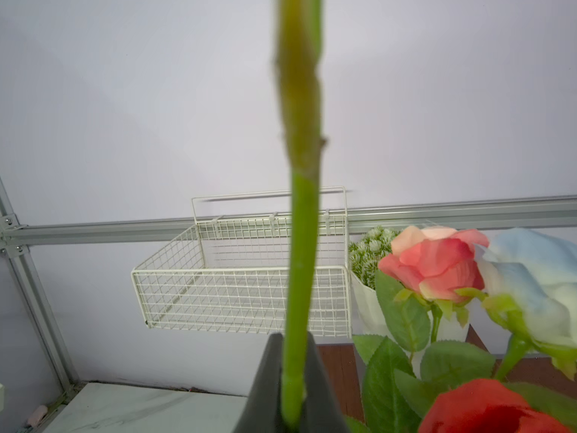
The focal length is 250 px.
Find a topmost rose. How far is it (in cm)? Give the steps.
Position in the image: (432, 262)
Opposite edges: (428, 299), (436, 226)
Size in pixels = √((436 - 428)² + (299 - 226)²) = 73 px
Actual size ≈ 5.1 cm
Distance = focal length · actual size / size in pixels = 250 · 5.1 / 73 = 17.5 cm
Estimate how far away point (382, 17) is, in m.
0.334
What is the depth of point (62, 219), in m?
0.548
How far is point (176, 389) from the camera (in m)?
0.610
